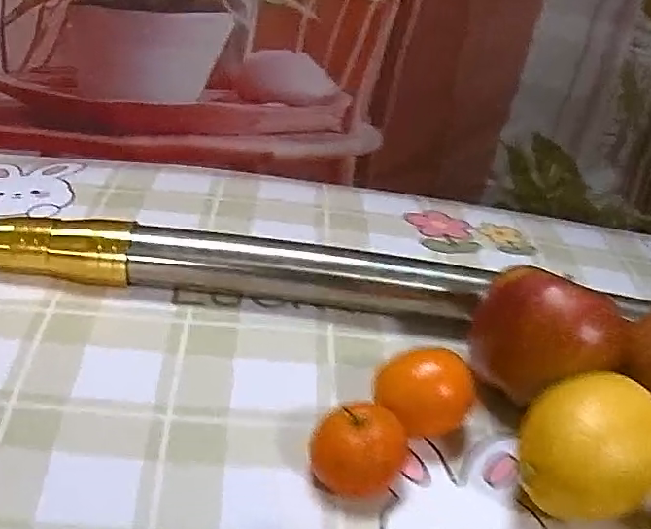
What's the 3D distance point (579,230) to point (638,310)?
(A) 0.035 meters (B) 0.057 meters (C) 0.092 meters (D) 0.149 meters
(D) 0.149 meters
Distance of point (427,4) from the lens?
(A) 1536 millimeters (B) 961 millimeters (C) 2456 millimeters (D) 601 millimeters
(D) 601 millimeters
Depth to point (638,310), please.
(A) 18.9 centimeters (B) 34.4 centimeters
(B) 34.4 centimeters
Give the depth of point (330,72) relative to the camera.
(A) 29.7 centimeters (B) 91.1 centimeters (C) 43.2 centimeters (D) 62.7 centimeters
(D) 62.7 centimeters
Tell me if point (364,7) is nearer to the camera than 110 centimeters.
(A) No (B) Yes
(B) Yes
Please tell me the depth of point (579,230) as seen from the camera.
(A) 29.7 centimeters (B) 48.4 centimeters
(B) 48.4 centimeters
